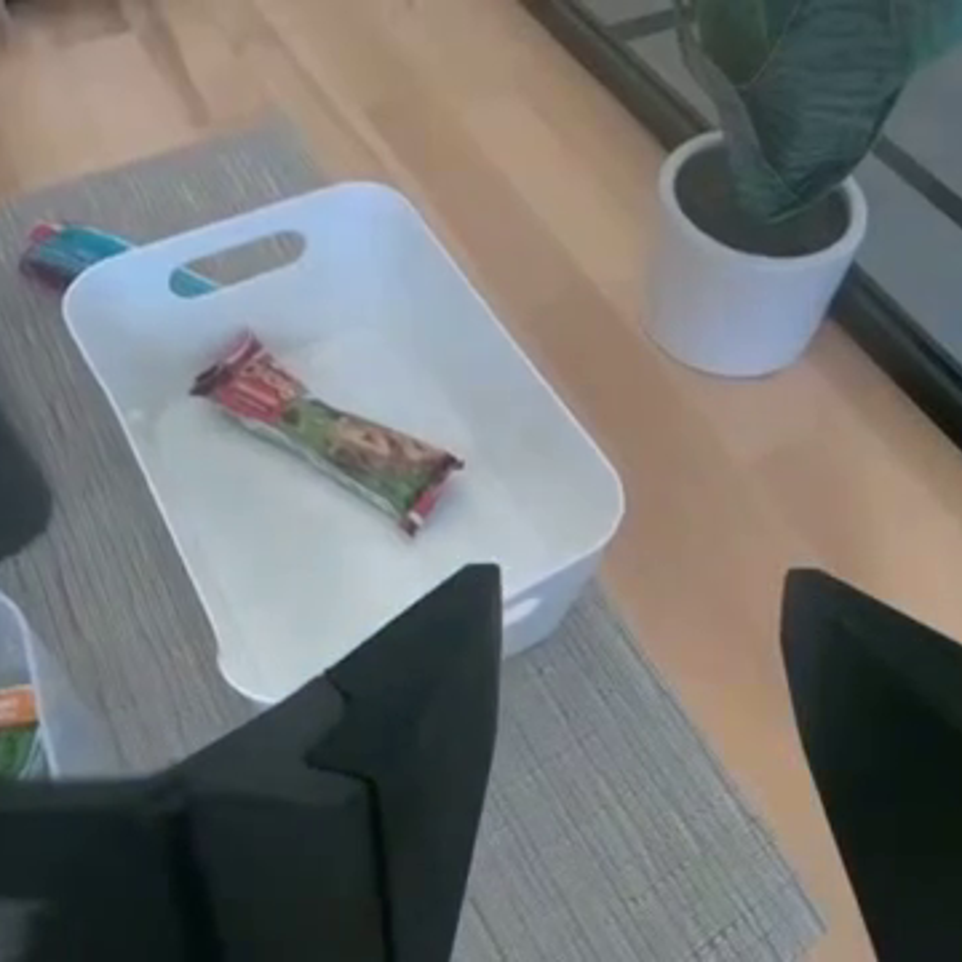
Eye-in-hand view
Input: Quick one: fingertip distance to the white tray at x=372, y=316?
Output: around 0.313 m
